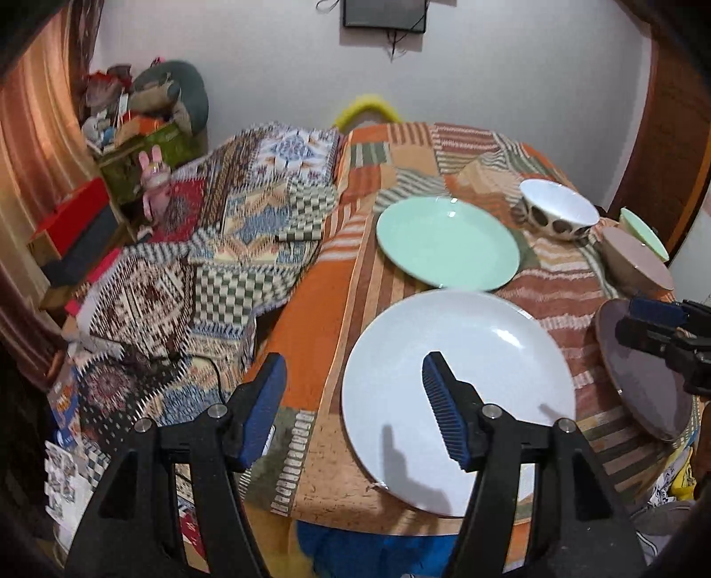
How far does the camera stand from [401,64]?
3.375 ft

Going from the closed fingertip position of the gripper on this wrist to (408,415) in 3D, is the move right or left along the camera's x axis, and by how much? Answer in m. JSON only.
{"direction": "right", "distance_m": 0.038}

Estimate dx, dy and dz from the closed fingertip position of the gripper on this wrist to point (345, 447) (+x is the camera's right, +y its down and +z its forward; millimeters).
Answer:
(-8, 79, 40)

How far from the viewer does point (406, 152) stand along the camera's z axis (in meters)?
0.616

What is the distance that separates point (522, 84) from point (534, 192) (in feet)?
4.561

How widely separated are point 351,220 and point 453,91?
1.337 meters

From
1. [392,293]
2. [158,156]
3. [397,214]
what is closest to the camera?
[392,293]

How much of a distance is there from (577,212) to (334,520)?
1.692 feet

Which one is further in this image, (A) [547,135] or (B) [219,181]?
(A) [547,135]

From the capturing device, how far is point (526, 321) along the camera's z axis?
21.9cm

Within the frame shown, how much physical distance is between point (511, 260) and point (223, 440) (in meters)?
0.331

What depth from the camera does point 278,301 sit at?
0.387m

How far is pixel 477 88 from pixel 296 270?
1.469 metres

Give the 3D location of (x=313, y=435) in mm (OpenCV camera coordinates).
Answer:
(-32, 110, 179)

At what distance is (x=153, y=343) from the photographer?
0.378 meters

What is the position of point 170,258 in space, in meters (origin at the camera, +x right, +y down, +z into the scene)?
(-0.364, -0.056, 0.443)

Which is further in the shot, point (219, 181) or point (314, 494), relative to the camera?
point (219, 181)

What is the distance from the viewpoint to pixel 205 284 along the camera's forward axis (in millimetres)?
418

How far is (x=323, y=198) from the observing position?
50.4 cm

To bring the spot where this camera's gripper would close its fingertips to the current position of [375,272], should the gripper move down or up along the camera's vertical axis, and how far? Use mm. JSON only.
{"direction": "up", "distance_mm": 51}

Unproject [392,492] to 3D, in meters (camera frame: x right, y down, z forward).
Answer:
(0.022, 0.128, 0.135)

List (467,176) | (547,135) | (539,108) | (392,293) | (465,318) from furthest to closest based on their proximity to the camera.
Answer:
(547,135) > (539,108) > (467,176) > (392,293) > (465,318)

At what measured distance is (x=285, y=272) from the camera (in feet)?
1.454

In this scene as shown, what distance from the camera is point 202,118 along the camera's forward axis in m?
1.049

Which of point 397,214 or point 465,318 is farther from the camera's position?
point 397,214

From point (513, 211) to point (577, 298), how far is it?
20.2 centimetres

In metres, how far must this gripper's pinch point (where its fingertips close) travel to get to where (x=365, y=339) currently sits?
0.085
